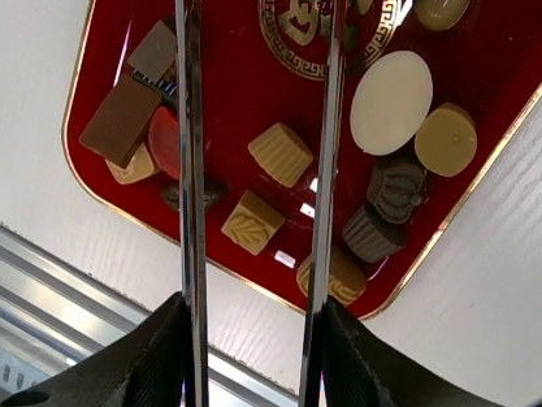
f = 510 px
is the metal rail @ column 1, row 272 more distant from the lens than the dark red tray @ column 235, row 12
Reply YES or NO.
YES.
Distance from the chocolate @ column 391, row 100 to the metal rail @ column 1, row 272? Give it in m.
I'd say 0.254 m.
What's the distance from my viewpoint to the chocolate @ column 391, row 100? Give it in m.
0.189 m from the camera.
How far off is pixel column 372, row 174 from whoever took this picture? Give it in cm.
20.6 cm from the camera.
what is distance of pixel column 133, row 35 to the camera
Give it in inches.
Somewhere near 8.8 in.
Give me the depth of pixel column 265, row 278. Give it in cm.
Close to 23.5 cm.
